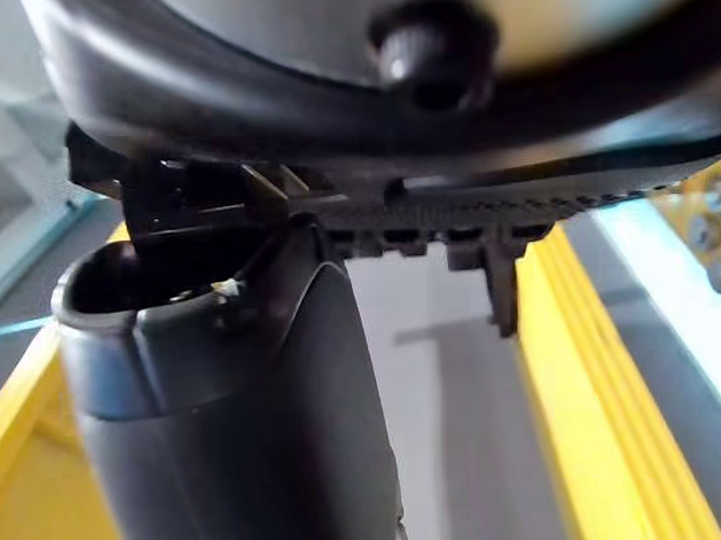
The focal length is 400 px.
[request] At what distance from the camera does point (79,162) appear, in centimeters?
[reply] 7.5 centimeters
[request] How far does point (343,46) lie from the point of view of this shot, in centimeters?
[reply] 5.3 centimeters
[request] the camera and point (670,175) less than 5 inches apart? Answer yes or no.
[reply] yes
